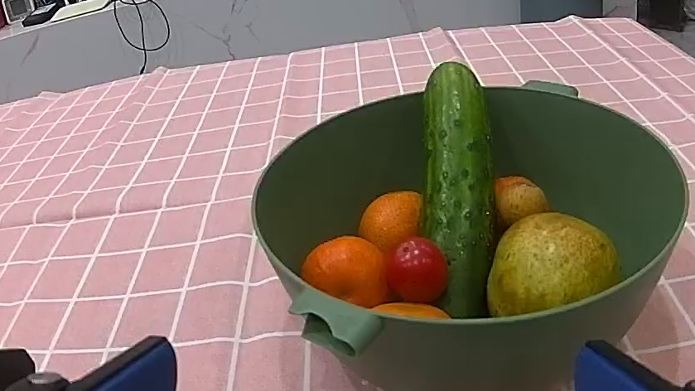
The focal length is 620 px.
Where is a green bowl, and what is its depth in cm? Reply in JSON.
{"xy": [642, 169], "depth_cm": 28.3}
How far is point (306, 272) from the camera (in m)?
0.274
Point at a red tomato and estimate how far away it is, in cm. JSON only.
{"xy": [416, 271], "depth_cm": 26.0}
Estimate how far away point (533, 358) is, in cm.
20.7
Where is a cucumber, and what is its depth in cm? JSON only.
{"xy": [456, 183], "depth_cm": 29.4}
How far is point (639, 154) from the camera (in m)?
0.286
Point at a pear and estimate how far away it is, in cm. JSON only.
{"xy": [551, 263], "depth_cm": 24.6}
